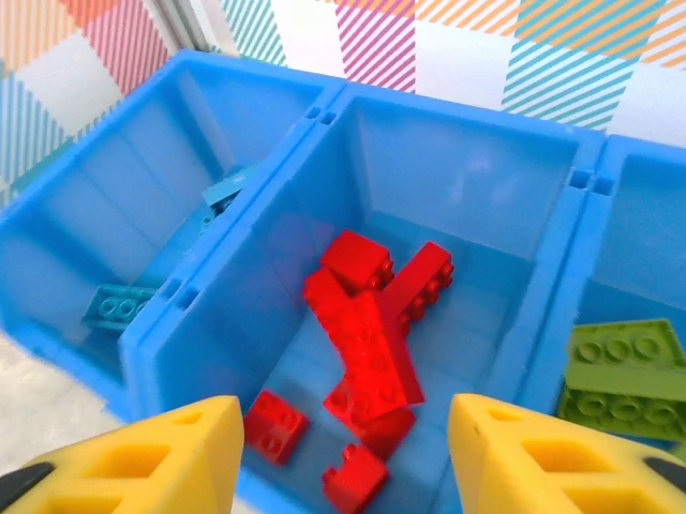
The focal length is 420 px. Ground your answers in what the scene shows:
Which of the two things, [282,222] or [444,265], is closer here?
[282,222]

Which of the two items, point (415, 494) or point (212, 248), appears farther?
point (415, 494)

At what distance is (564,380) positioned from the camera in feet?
0.73

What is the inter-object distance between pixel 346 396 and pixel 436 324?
0.267 ft

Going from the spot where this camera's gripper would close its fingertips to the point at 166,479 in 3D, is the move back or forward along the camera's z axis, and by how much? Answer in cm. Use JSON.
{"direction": "back", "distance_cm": 3.4}

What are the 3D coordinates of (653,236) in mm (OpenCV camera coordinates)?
(175, -12, 232)

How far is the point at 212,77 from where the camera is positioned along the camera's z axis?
320 mm

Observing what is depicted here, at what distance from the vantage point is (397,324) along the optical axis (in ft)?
0.84

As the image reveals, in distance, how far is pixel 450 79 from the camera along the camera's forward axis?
1.268 feet

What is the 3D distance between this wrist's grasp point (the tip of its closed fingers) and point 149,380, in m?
0.14

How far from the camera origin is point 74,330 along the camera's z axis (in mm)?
313

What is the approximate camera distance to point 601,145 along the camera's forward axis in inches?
8.23

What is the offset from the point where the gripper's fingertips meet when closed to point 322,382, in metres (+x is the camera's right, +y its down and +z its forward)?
(-0.012, 0.047, 0.185)

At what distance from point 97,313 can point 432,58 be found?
356 millimetres

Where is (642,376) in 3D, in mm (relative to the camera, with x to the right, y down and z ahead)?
(161, 62, 220)

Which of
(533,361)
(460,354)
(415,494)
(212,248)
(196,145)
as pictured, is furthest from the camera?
(196,145)

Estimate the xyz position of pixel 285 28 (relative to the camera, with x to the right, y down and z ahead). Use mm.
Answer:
(-58, -254, 462)

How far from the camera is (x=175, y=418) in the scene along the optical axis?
7.9cm

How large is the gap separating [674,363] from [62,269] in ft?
1.29

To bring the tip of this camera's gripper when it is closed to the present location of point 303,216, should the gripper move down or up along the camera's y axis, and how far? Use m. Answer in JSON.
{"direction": "up", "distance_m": 0.061}

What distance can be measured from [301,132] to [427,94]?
0.704ft

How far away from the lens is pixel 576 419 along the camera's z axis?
22.6 cm

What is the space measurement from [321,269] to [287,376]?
76mm

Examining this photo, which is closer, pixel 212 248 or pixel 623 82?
pixel 212 248

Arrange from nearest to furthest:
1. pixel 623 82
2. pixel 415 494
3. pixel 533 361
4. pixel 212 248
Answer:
pixel 533 361, pixel 212 248, pixel 415 494, pixel 623 82

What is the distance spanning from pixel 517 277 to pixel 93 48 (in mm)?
529

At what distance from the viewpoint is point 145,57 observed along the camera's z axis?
0.55m
